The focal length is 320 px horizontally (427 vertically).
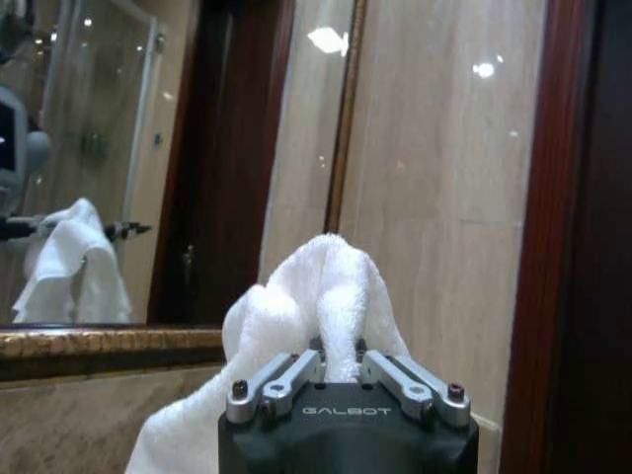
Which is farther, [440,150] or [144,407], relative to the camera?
[440,150]

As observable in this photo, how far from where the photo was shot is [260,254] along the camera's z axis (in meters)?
0.916

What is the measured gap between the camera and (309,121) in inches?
35.32

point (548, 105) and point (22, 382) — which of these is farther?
point (548, 105)

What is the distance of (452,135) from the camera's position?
26.43 inches

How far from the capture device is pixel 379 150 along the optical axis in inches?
30.42

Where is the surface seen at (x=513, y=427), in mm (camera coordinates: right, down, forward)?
(312, 230, 520)

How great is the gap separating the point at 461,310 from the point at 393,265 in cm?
15.9

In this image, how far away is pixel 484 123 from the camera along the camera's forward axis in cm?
63.5

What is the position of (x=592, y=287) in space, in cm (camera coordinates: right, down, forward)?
(47.4, 6.4, 56.0)

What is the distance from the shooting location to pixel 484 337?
0.584 m

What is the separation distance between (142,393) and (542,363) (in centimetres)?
59.6

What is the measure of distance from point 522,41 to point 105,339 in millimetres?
780

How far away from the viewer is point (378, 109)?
0.787m

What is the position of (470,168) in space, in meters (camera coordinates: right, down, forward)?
(0.298, -0.107, 0.641)

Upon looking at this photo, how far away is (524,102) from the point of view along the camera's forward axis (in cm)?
59.6

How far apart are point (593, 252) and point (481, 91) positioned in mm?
300

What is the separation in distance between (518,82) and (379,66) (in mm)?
316

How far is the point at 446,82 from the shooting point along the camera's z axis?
2.271 ft

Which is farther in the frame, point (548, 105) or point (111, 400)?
point (548, 105)
